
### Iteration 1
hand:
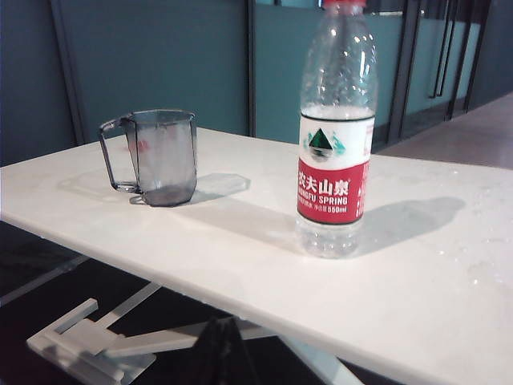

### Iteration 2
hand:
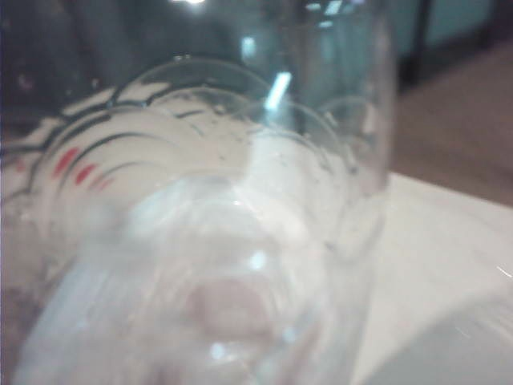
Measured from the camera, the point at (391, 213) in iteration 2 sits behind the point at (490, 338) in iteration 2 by 0.10 meters.
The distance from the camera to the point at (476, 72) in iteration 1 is 4.62 meters.
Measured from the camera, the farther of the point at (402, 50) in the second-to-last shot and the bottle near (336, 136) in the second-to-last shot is the point at (402, 50) in the second-to-last shot.
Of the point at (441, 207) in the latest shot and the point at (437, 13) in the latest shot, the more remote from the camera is the point at (437, 13) in the latest shot.
